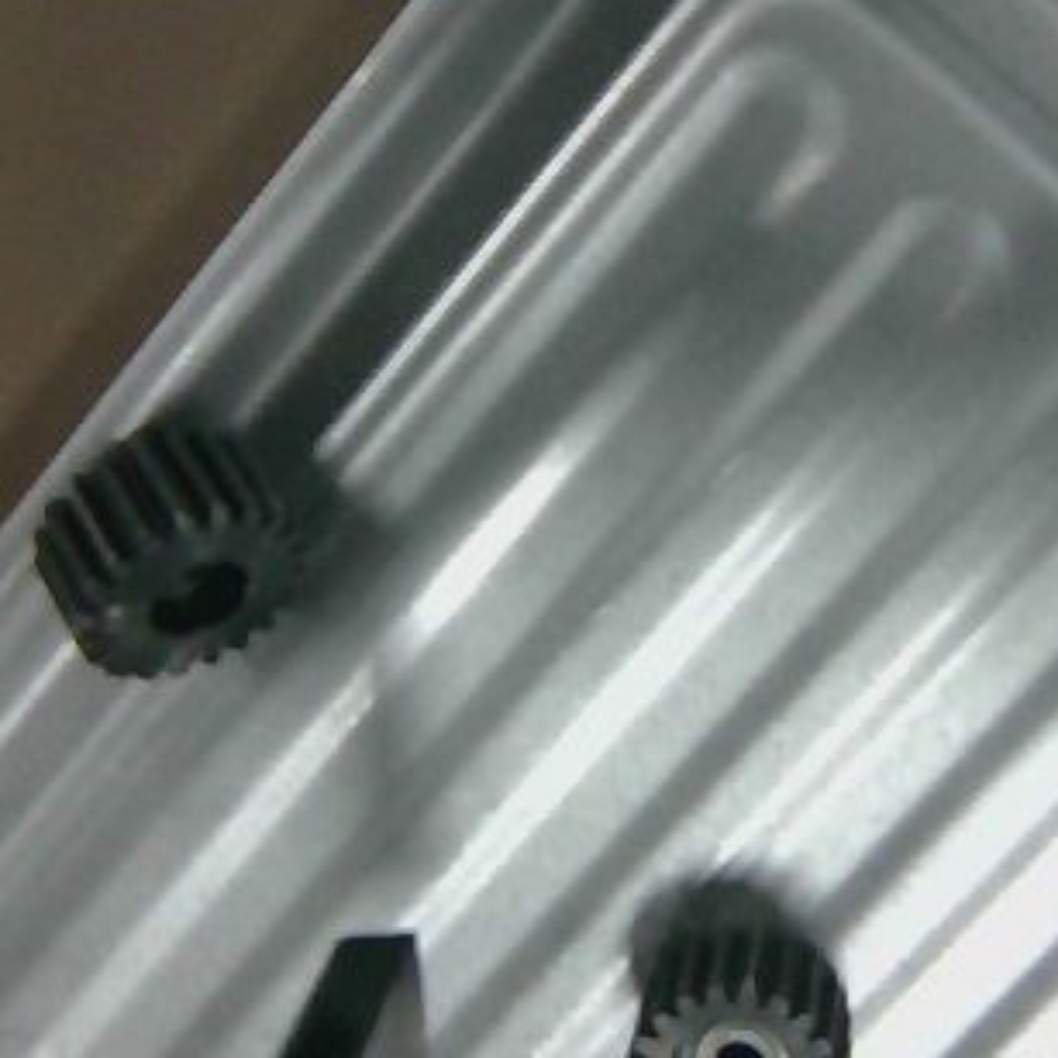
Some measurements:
1. How wide is the bearing gear at (167, 566) from the gripper's point of view (m)?
0.020
2. So how far away from us is the bearing gear at (167, 566) in this picture (m)?
0.137
